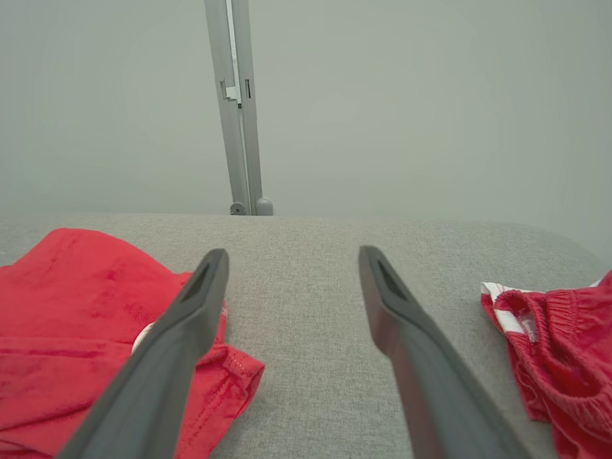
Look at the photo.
the spot at pixel [109, 335] depth from viewpoint = 21 centimetres
the spot at pixel [176, 176] depth from viewpoint = 74 centimetres
the spot at pixel [366, 184] depth from viewpoint = 74 centimetres
the spot at pixel [438, 344] depth from viewpoint = 8 centimetres
